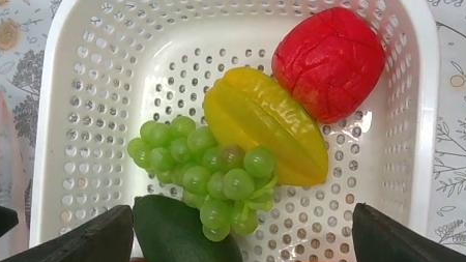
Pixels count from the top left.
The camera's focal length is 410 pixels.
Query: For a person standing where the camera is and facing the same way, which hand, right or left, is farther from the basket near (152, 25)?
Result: Right.
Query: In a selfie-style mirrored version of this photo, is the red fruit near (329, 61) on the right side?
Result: No.
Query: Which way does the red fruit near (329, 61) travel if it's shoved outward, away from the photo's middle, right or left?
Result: Right.
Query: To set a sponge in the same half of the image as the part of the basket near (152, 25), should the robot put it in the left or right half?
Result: Left.
